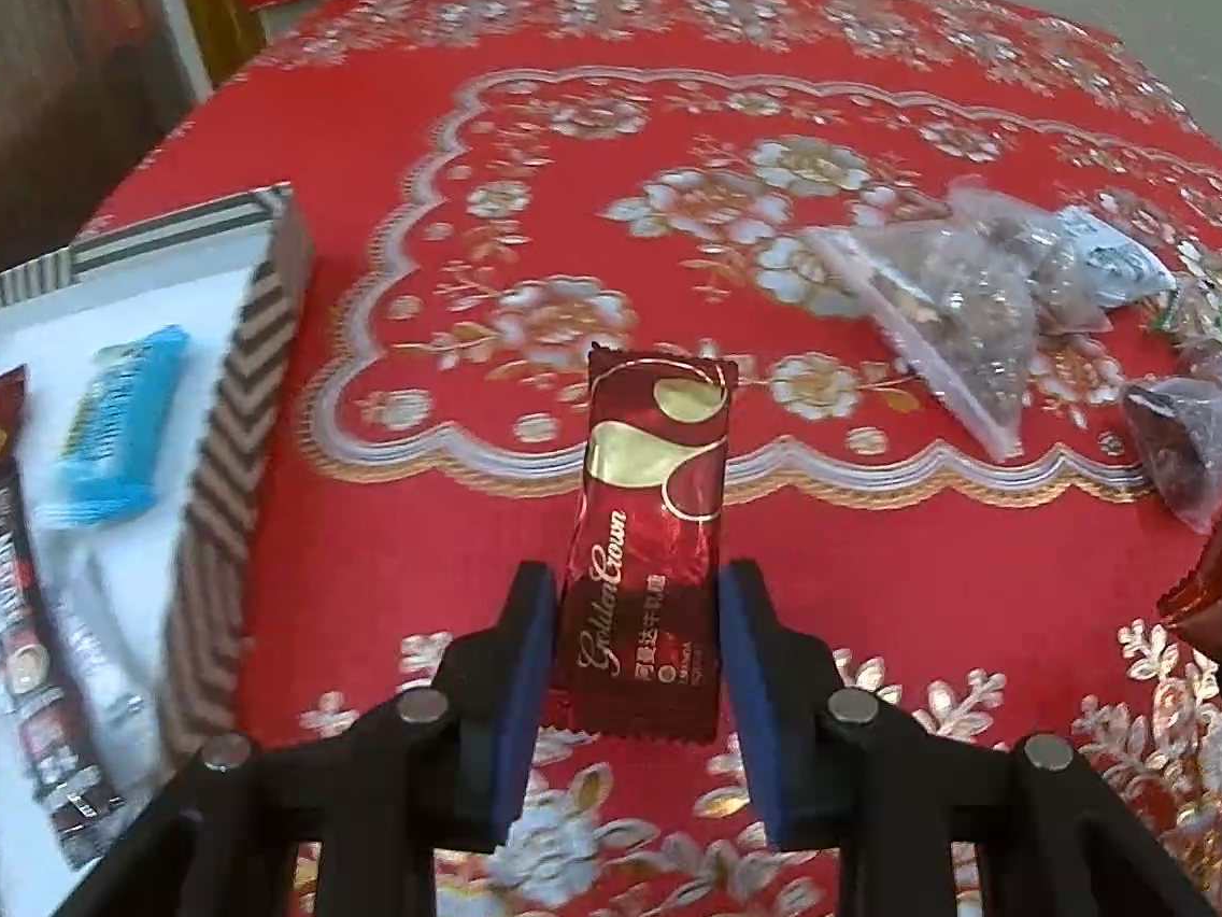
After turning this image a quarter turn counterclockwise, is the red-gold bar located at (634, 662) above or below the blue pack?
above

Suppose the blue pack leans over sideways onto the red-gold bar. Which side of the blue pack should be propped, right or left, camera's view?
right

